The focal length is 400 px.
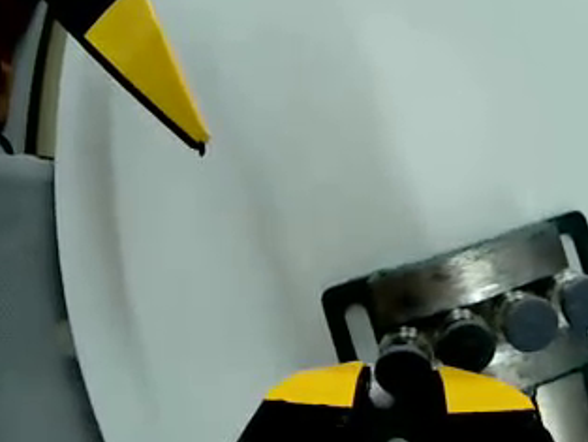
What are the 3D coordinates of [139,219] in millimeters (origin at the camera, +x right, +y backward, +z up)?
(-100, -243, -1)

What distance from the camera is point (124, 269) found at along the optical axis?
0.243 meters

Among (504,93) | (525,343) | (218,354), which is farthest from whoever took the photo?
(218,354)

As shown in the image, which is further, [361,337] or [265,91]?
[265,91]

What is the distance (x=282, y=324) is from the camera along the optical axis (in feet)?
0.672

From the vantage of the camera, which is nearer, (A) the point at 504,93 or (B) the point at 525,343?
(B) the point at 525,343

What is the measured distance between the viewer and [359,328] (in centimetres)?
19.0

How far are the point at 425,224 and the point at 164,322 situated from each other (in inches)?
6.35

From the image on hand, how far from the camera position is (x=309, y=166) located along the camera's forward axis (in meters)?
0.211

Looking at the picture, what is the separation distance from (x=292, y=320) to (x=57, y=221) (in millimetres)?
202

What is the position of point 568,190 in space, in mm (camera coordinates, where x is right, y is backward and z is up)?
(136, -166, 13)

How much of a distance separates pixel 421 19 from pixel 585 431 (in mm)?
238

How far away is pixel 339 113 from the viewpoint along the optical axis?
209 millimetres

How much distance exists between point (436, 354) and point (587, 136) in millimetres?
144

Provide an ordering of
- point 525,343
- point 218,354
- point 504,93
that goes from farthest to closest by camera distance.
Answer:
point 218,354 > point 504,93 > point 525,343

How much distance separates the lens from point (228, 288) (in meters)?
0.217

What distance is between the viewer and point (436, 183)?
0.188 meters

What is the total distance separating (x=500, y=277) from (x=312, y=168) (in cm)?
11.3

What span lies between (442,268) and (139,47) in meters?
0.128

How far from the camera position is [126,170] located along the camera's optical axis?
0.252m

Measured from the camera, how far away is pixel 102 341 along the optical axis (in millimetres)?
244

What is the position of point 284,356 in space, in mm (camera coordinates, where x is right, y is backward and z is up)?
(-7, -203, -71)

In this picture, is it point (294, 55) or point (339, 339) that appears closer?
point (339, 339)
